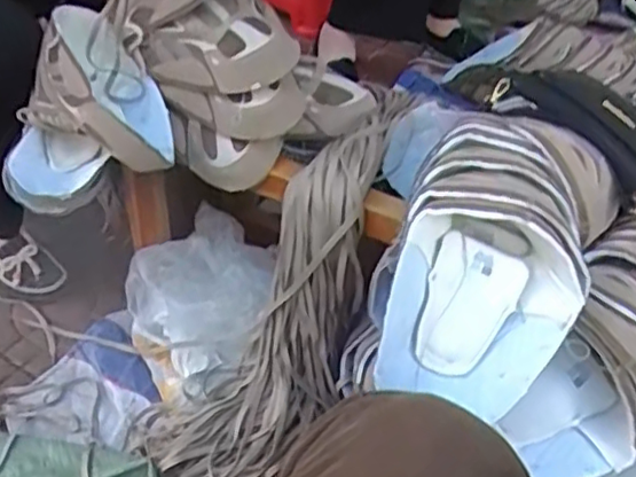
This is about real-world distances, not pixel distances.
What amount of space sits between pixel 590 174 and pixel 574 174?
18 mm

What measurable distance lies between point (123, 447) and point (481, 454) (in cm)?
59.6

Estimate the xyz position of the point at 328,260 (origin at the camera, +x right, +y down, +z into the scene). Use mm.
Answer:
(11, 25, 802)

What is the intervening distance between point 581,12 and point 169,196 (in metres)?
1.349

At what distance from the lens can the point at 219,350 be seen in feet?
2.916

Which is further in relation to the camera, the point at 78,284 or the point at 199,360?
the point at 78,284

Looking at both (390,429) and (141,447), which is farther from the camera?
(141,447)

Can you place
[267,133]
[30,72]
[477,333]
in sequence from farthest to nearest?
[30,72] → [267,133] → [477,333]

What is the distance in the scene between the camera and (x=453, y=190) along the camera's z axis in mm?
706

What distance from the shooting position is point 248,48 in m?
0.811

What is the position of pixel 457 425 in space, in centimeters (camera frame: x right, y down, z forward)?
(7.5, 10.1, 38.6)

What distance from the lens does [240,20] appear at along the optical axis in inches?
32.67

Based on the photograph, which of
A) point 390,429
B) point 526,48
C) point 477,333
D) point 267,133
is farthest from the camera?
point 526,48

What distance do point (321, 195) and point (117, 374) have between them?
39.8 cm

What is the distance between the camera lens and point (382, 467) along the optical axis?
37.2cm

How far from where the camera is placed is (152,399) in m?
0.940

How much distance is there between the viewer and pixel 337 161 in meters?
0.791

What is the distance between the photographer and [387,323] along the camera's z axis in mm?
679

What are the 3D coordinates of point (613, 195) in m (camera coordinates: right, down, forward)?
(0.312, -0.045, 0.764)

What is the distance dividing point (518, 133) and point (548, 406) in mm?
293

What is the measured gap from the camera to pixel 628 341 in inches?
28.50

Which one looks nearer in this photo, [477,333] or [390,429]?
[390,429]

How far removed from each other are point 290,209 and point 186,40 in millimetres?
246
